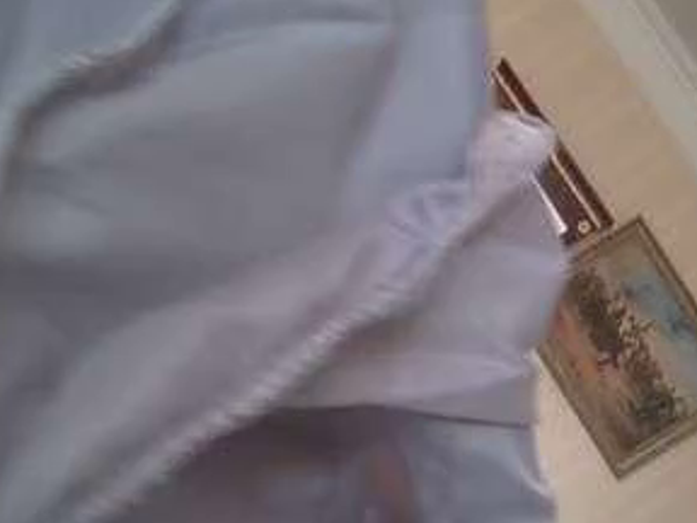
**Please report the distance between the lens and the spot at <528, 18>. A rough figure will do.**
The distance between the lens and the spot at <528, 18> is 3.80m.

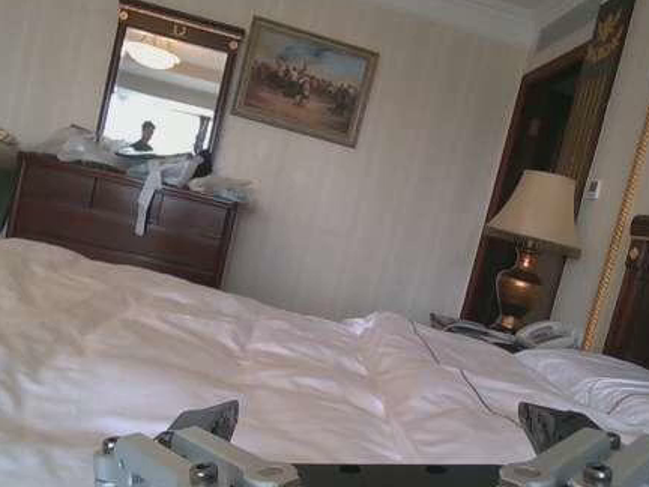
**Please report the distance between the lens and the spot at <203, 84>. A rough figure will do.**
The distance between the lens and the spot at <203, 84> is 3.70m.

